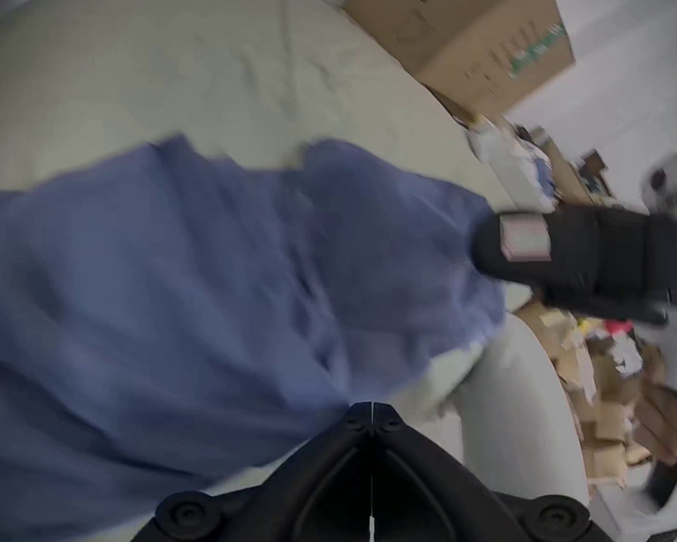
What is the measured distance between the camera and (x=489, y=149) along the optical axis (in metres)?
0.556

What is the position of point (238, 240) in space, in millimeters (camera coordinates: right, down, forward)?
(-57, -17, 148)

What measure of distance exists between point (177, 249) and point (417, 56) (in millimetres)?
771

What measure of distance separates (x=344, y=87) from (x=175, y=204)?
0.294 meters

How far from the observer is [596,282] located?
7.3 cm

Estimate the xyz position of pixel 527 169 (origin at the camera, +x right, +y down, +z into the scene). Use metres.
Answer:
(0.470, -0.272, 0.543)

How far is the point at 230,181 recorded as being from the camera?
15.8 cm

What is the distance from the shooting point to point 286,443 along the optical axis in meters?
0.123

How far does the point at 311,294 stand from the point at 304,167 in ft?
0.312

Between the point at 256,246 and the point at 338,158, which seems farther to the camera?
the point at 338,158

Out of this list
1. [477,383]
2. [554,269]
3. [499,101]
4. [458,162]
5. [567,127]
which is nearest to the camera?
[554,269]

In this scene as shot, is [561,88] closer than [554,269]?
No

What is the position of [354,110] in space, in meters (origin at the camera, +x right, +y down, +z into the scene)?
(0.013, -0.196, 0.293)

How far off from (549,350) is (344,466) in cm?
140.7

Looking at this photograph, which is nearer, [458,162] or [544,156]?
[458,162]

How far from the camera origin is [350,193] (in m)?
0.180

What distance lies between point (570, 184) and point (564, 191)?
0.091 m

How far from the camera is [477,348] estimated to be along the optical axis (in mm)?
232

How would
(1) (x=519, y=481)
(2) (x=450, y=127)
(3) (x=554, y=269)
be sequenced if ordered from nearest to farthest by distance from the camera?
(3) (x=554, y=269) → (1) (x=519, y=481) → (2) (x=450, y=127)

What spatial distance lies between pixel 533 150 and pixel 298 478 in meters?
1.159

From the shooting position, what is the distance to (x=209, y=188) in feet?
0.488

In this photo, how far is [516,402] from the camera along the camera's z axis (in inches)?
7.94

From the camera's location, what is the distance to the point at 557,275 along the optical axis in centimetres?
8.4
